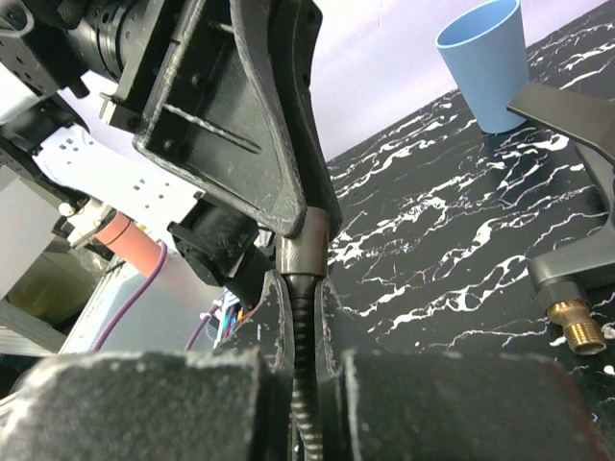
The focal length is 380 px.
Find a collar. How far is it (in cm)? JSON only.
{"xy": [306, 245], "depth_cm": 13.6}
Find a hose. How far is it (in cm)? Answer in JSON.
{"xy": [306, 385], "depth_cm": 12.2}
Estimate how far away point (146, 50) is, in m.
0.15
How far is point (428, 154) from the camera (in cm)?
50.9
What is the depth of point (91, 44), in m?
0.20
